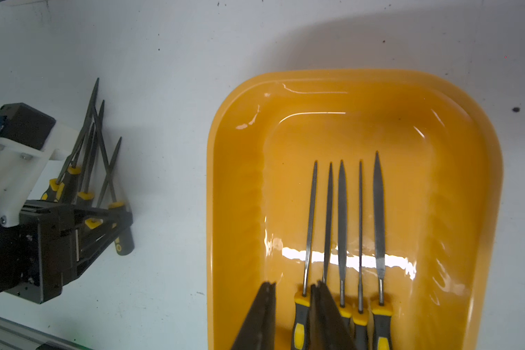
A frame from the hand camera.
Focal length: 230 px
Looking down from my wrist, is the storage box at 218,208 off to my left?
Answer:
Yep
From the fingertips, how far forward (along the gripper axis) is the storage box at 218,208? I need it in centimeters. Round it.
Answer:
Approx. 8 cm
